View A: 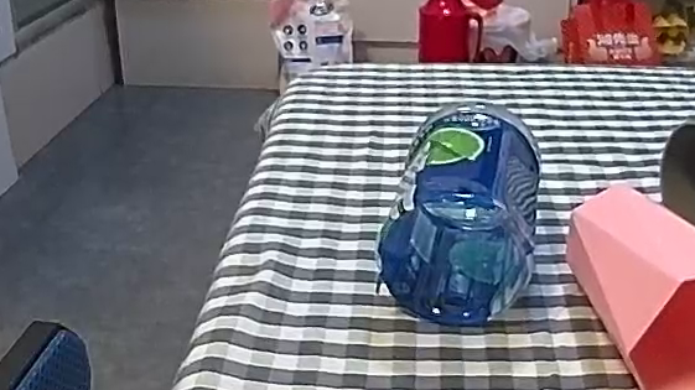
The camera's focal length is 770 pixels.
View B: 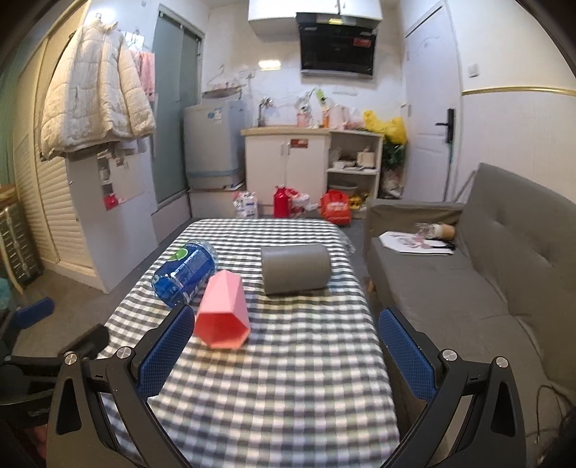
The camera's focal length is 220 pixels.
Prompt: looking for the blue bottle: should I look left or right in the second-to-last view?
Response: Right

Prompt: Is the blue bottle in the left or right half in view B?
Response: Left

